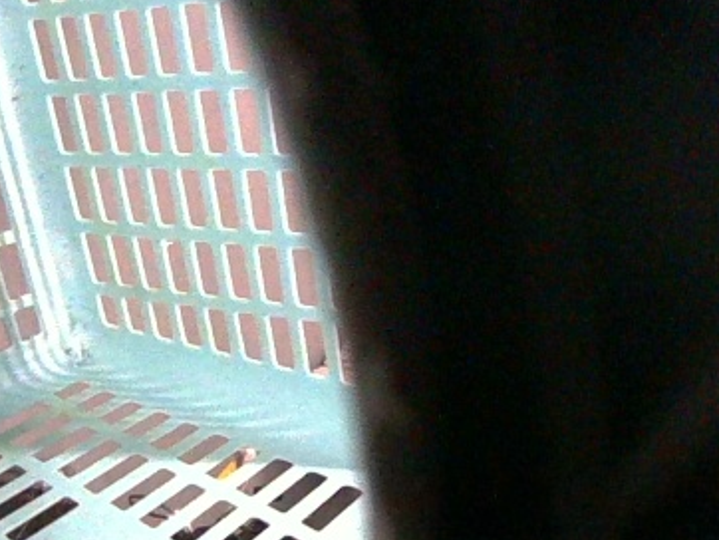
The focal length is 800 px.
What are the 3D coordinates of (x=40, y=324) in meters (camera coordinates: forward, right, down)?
(0.333, -0.131, 0.023)

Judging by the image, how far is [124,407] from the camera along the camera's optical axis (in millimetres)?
309

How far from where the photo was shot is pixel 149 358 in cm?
32.8

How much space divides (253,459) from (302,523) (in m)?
0.028

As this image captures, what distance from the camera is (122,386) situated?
32.1 cm

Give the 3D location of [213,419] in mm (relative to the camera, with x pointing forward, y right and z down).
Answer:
(295, -54, 56)

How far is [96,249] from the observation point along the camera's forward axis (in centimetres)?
34.1

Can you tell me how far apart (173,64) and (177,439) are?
135 mm

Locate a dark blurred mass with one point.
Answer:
(602, 358)

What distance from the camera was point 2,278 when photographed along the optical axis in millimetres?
319

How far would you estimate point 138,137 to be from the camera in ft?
1.004

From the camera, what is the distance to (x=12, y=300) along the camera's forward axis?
327 millimetres

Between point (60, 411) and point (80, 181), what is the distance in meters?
0.092

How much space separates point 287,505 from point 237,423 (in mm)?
38

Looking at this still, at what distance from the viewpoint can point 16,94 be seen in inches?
12.27
